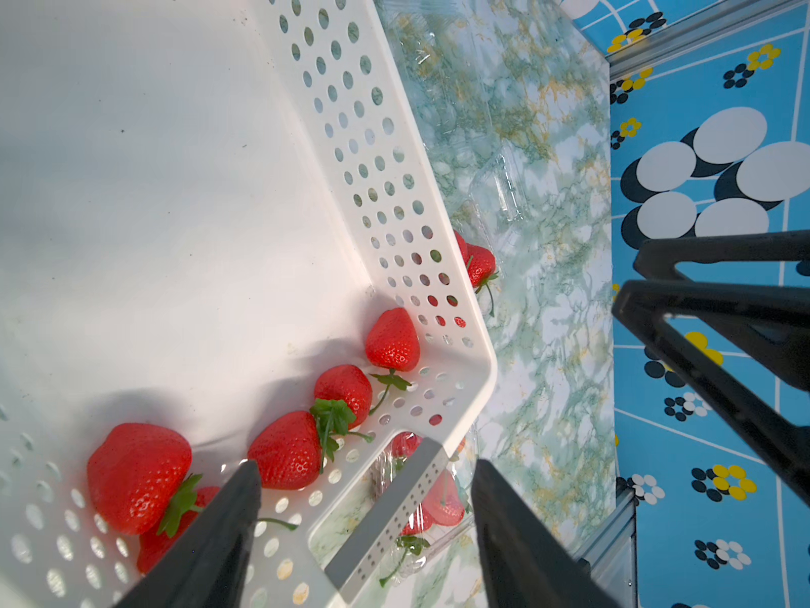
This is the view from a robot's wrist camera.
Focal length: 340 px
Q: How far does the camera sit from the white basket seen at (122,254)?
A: 17.1 centimeters
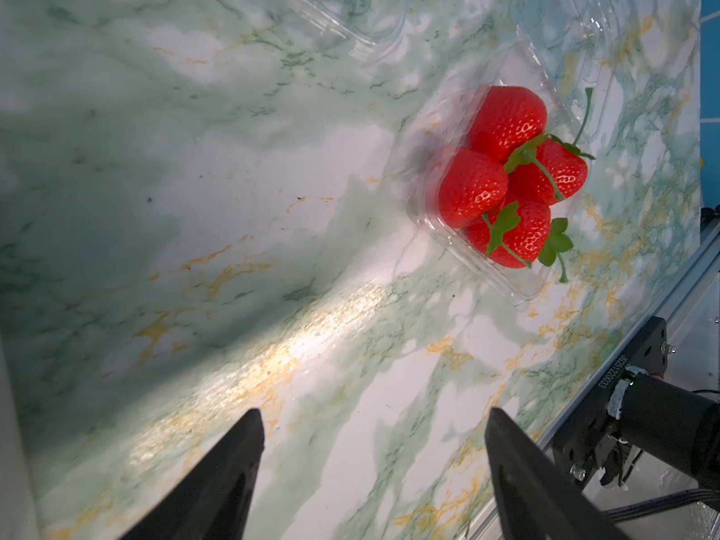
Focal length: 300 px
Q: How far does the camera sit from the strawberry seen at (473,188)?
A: 14.7 centimeters
